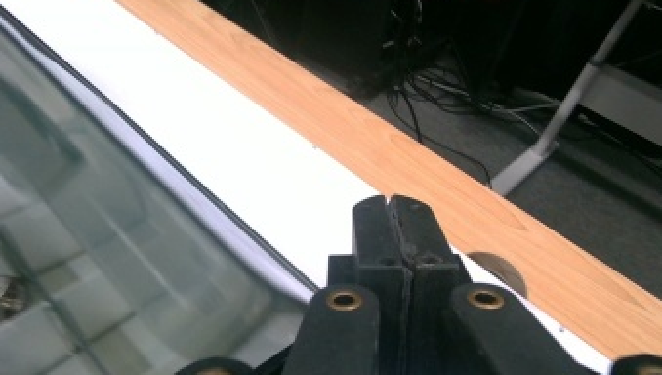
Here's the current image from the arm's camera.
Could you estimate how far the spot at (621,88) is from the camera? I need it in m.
1.26

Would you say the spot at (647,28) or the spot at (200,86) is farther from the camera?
spot at (647,28)

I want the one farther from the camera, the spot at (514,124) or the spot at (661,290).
spot at (514,124)

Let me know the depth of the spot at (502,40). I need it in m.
1.33

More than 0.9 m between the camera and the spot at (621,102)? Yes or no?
Yes

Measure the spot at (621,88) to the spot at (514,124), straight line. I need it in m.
0.43

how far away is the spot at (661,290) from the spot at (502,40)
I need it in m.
0.88

